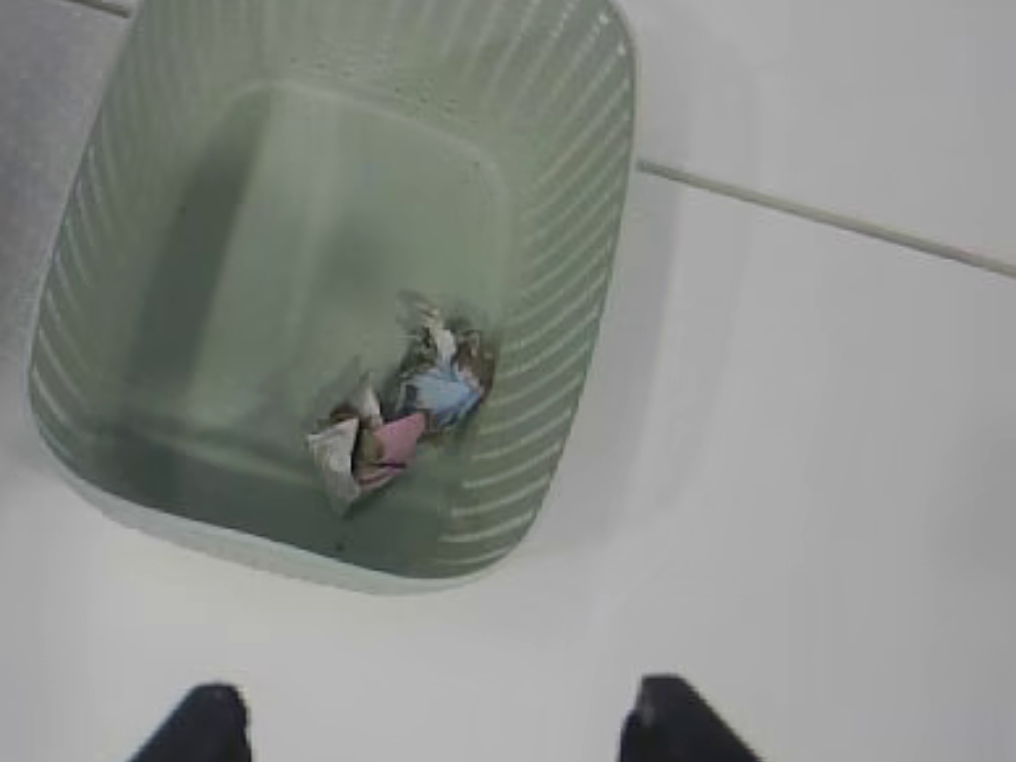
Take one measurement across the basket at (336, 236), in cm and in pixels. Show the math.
Actual size ≈ 16.0 cm
Edge pixels: (82, 152), (606, 298)
Apparent size = sqrt((606 - 82)^2 + (298 - 152)^2) = 544 px
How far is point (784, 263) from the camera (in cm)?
50.3
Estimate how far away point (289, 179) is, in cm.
46.9
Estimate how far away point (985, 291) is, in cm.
51.9
